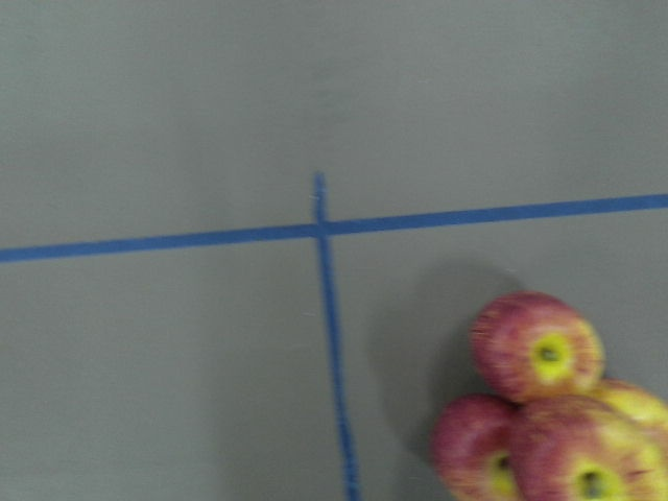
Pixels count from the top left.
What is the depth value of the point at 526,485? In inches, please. 9.1
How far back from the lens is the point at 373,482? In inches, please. 13.2
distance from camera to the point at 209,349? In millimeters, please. 347
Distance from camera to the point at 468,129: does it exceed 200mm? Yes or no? Yes.
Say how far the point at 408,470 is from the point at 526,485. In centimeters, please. 11.8
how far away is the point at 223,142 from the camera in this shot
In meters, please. 0.347
